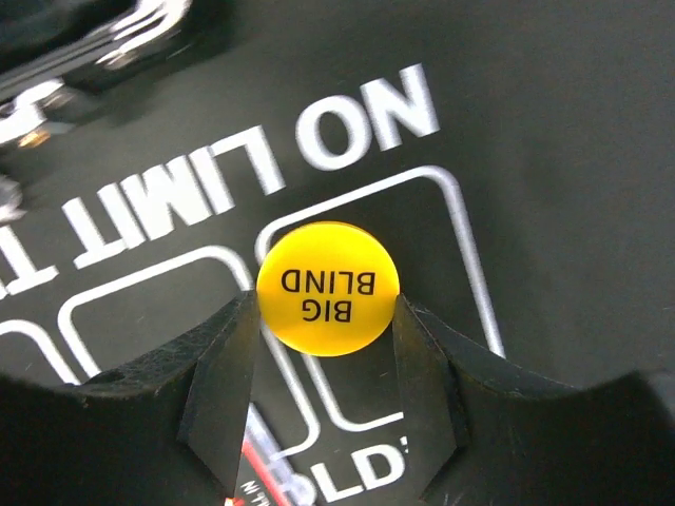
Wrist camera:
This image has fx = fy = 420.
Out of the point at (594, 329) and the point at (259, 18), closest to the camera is the point at (259, 18).
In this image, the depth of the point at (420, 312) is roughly 123 millimeters.
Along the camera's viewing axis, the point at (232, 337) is 109 millimeters out.
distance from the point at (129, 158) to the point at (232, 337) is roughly 71 millimeters
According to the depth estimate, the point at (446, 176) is 140 millimeters from the camera.
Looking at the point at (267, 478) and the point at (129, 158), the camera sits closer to the point at (129, 158).
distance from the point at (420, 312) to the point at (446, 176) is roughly 48 millimeters
